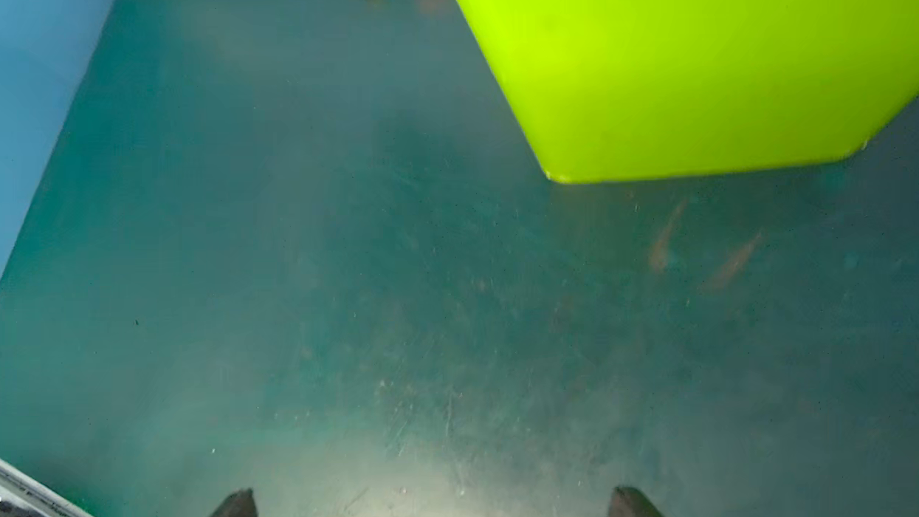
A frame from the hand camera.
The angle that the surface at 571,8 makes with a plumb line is 3 deg.
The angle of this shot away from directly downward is 23 deg.
